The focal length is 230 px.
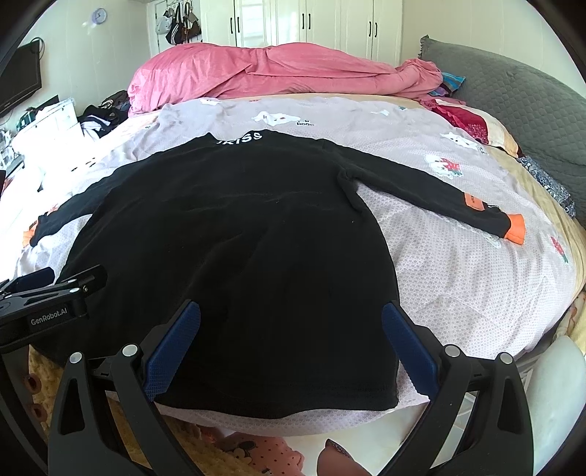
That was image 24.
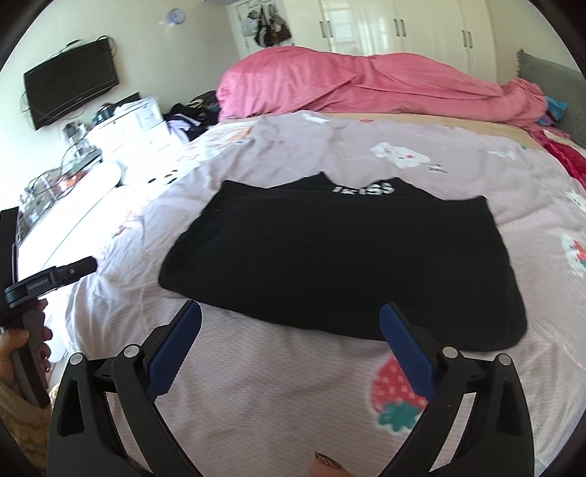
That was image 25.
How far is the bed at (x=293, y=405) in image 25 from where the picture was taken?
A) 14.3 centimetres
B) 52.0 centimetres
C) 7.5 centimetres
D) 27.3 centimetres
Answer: A
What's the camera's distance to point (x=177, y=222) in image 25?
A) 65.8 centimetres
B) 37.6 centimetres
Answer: B
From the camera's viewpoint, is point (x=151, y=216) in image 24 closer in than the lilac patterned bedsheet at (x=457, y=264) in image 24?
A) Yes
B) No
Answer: B
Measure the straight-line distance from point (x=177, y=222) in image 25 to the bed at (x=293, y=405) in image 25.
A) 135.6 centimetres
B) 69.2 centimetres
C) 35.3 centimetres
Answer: C
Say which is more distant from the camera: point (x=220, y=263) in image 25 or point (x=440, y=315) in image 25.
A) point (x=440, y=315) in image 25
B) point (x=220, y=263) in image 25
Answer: B
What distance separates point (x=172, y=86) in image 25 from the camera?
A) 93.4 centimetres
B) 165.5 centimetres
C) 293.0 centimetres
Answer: B
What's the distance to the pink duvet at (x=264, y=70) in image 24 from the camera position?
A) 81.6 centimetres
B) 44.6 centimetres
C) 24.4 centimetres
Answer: A
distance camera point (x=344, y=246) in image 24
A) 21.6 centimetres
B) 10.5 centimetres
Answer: A
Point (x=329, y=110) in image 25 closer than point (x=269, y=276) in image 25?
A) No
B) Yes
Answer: A
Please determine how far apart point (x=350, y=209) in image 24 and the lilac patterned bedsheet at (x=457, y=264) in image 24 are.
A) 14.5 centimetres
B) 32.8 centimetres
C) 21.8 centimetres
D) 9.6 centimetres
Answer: A
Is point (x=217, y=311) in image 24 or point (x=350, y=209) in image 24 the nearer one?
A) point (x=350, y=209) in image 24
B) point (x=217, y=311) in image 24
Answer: B
